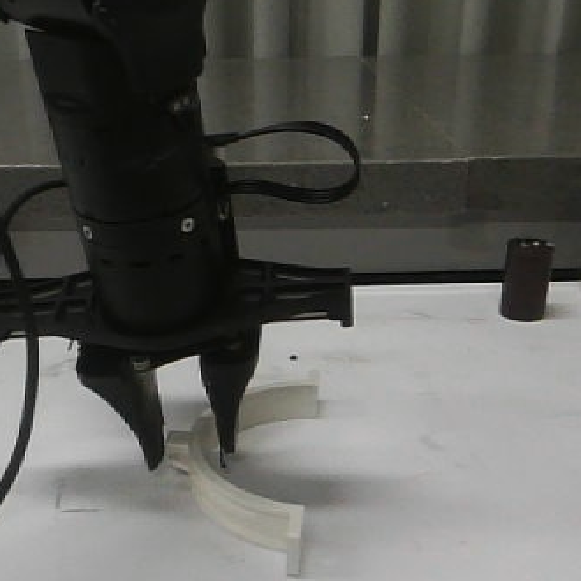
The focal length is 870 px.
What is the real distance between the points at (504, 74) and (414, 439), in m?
1.003
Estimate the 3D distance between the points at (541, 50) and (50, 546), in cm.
112.6
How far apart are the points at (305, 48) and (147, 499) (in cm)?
101.1
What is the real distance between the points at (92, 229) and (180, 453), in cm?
13.4
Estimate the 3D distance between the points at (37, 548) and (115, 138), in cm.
18.3
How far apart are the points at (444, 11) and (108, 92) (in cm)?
110.2
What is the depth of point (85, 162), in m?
0.309
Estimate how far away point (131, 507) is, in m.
0.405
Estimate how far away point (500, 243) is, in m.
0.657
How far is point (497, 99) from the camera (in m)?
1.318
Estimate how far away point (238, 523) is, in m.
0.381
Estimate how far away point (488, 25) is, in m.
1.247
